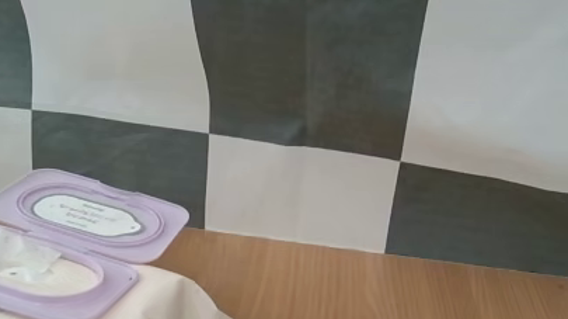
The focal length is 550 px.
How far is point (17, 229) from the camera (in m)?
0.313
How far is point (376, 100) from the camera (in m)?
0.389
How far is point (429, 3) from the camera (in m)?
0.343
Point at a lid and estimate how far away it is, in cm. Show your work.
Location: (77, 212)
Opposite edges: (1, 191), (173, 238)
Size in pixels = sqrt((173 - 1)**2 + (238 - 191)**2) = 178 px
True size ~ 11.1 cm
Depth = focal length * true size / size in pixels = 550 * 11.1 / 178 = 34.3 cm
